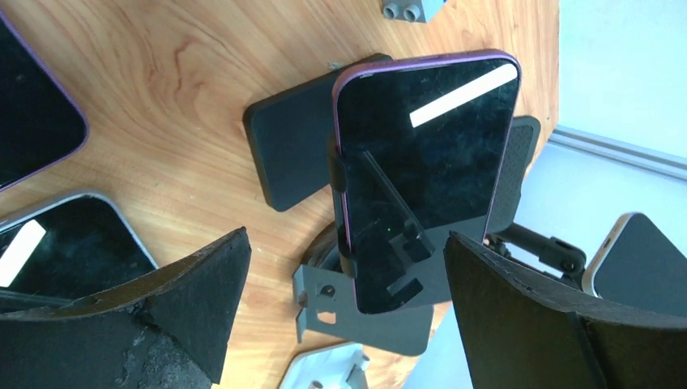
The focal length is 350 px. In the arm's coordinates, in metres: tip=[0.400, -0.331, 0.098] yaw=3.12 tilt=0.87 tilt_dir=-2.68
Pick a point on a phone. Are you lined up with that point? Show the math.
Phone: pixel (423, 109)
Going straight down, the gripper lands at: (241, 176)
Offset right in the image ≈ 0.025 m
Offset up in the image ≈ 0.054 m
Image right, in the arm's axes = (cos(yaw), sin(yaw)) = (cos(3.12), sin(3.12)) = (-1.000, 0.022)
Image up, in the arm's axes = (-sin(yaw), cos(yaw)) = (-0.022, -1.000)
Move = offset right × image right + offset up × image up = 0.025 × (-1.000, 0.022) + 0.054 × (-0.022, -1.000) = (-0.026, -0.053) m
Target = tip + move = (0.400, -0.331) + (-0.026, -0.053) = (0.374, -0.384) m
Distance to move = √((-0.026)² + (-0.053)²) = 0.059 m
Lined up (within 0.02 m)? 0.059 ≥ 0.02, so no
